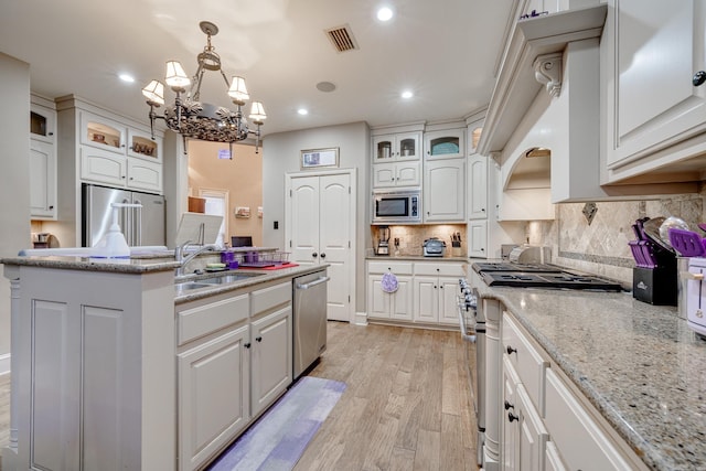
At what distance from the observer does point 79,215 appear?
3.46m

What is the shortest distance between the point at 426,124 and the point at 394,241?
1.70m

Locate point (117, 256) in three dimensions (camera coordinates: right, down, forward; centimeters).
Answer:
(-118, 10, 151)

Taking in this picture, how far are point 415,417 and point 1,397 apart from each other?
299 cm

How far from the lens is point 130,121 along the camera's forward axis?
3984 millimetres

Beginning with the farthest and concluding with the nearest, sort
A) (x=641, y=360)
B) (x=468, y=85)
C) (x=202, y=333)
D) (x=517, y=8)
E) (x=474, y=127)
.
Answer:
(x=474, y=127), (x=468, y=85), (x=517, y=8), (x=202, y=333), (x=641, y=360)

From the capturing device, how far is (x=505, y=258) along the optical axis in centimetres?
324

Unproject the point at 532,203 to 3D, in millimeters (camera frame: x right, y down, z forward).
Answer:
(1500, -268, 2518)

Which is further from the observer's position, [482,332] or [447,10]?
[447,10]

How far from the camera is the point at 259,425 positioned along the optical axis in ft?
6.18

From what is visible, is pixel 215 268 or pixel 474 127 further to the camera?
pixel 474 127

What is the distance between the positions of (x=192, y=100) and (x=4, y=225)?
2.08 metres

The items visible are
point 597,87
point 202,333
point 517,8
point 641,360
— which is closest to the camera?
point 641,360

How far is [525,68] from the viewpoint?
139 centimetres

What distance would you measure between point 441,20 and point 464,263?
2534 millimetres

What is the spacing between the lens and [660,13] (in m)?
0.82

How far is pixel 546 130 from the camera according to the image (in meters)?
1.43

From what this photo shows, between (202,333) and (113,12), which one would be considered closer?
(202,333)

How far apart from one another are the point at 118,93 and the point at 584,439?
456cm

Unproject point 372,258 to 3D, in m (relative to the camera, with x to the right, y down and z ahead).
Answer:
(0.26, 0.32, 4.09)

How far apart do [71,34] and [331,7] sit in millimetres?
2102

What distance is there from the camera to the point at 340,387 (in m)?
2.36

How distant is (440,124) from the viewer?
4094 millimetres
